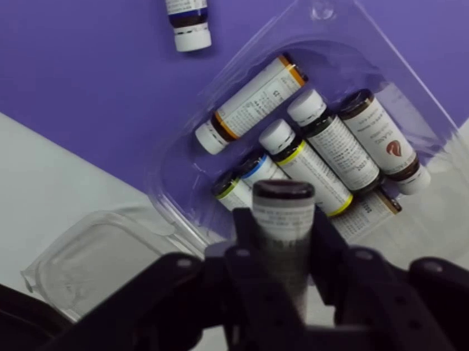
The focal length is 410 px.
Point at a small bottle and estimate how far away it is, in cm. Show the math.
Position in the image: (295, 156)
Opposite edges: (267, 128), (346, 208)
Span in the image = sqrt((346 - 267)**2 + (208 - 128)**2) = 112 px
Real span ~ 7.8 cm
Depth = focal length * real span / span in the image = 410 * 7.8 / 112 = 28.6 cm
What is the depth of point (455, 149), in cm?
28.5
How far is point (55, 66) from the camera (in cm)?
27.7
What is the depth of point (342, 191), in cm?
28.1
